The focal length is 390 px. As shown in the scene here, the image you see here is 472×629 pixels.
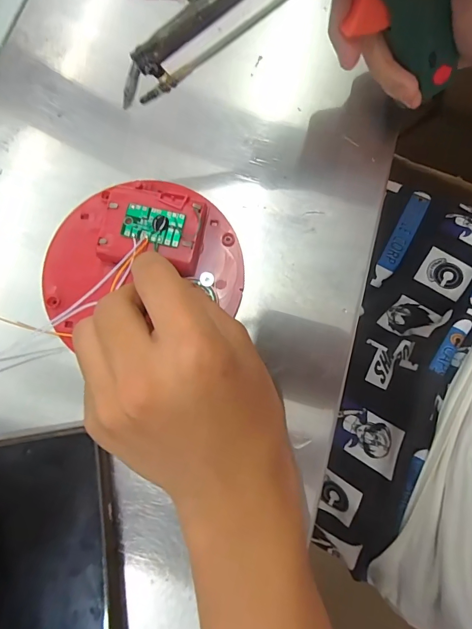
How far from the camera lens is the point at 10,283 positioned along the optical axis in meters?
0.25

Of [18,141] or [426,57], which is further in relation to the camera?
[18,141]

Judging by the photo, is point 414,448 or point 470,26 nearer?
point 470,26

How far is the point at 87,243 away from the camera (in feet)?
0.82

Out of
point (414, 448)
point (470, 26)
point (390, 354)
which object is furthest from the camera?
point (390, 354)

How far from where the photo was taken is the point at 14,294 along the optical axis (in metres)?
0.25

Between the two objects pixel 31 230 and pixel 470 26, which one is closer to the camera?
pixel 470 26

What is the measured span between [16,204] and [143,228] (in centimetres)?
9.8

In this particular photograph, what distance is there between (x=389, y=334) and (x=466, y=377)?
0.251 ft

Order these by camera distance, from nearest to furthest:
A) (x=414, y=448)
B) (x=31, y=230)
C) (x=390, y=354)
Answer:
(x=31, y=230), (x=414, y=448), (x=390, y=354)

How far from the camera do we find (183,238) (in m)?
0.23

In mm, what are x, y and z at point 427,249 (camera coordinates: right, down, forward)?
(186, -67, 369)

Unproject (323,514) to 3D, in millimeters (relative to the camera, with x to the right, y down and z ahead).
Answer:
(76, 167, 356)

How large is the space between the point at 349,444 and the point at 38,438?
246 millimetres

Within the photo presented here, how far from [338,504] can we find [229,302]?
8.55 inches

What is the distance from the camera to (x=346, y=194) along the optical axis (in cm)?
38.7

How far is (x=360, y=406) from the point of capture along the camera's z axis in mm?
363

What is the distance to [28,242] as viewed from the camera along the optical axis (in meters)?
0.26

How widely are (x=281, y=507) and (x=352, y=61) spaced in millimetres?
247

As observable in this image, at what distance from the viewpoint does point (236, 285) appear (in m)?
0.24

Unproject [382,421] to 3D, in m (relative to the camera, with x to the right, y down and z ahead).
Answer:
(0.130, 0.090, 0.354)

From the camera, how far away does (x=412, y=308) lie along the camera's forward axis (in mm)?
379

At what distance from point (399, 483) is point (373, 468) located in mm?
21
